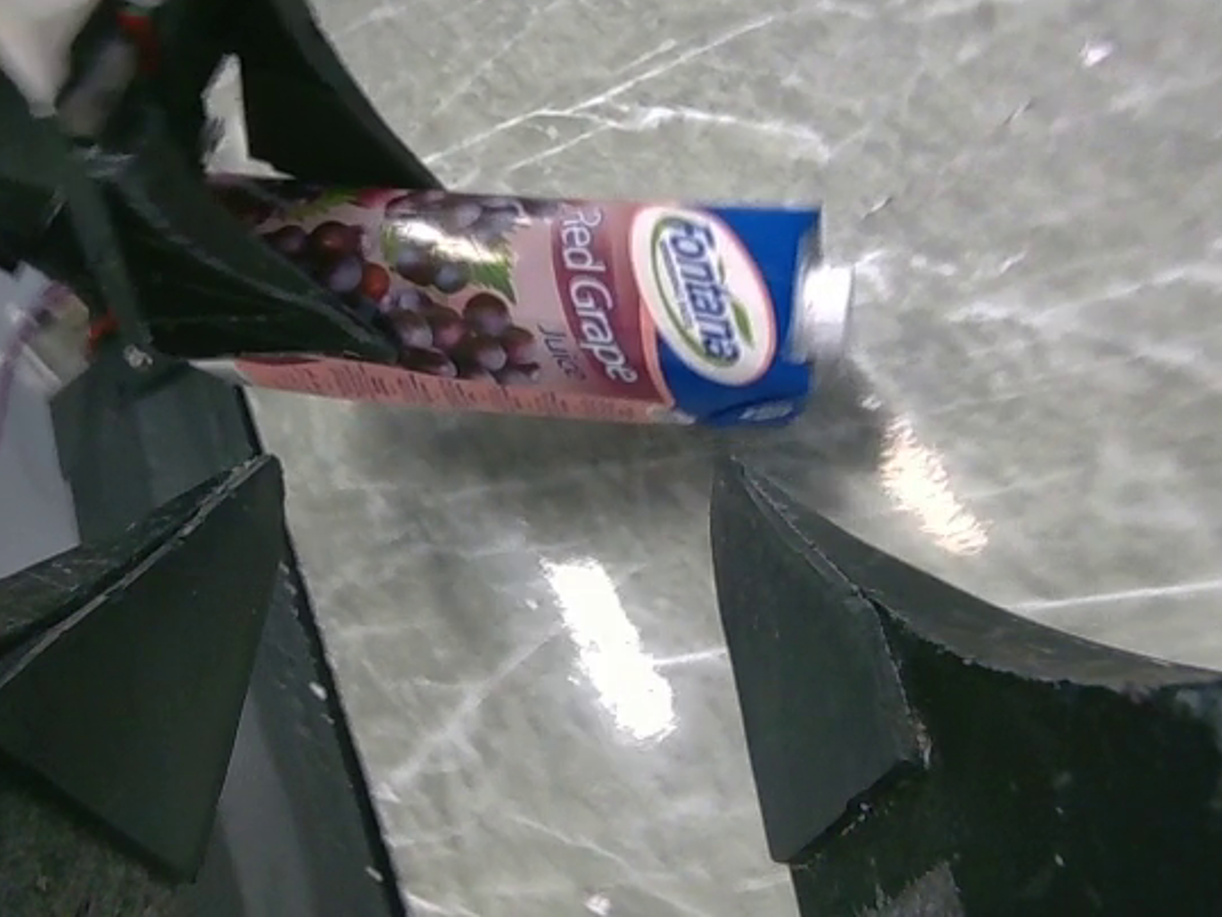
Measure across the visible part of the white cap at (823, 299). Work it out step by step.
Real size ≈ 3.2 cm
Opposite edges: (817, 359), (828, 264)
Apparent size = sqrt((828 - 817)^2 + (359 - 264)^2) = 96 px
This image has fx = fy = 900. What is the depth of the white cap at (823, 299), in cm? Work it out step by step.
Distance = focal length * real size / apparent size = 900 * 3.2 / 96 = 30.0 cm
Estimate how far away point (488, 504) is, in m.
0.401
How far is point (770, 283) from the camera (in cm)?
28.1
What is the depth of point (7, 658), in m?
0.073
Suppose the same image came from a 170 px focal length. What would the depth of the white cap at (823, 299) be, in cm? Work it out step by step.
Distance = focal length * real size / apparent size = 170 * 3.2 / 96 = 5.7 cm
